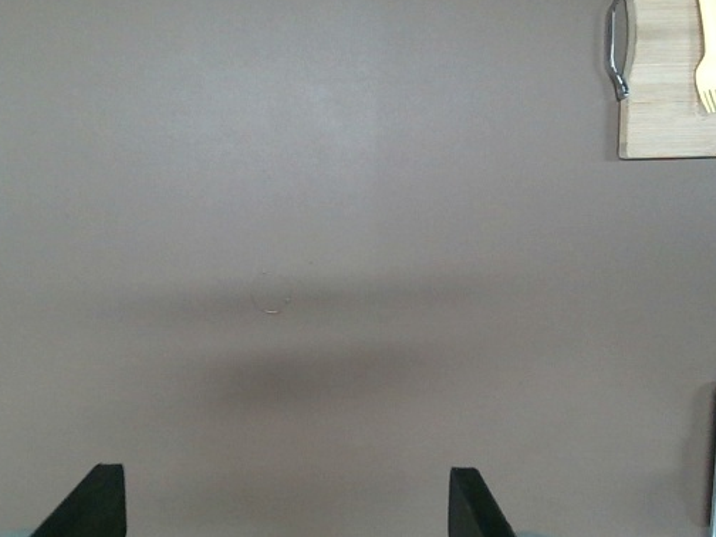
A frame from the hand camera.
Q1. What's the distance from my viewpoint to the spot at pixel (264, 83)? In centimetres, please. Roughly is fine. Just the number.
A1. 54

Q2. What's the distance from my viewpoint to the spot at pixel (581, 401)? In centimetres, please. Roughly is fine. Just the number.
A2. 62

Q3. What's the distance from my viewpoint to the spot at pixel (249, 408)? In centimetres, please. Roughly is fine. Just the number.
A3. 59

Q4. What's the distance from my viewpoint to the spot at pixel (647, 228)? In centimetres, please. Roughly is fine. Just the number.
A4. 60

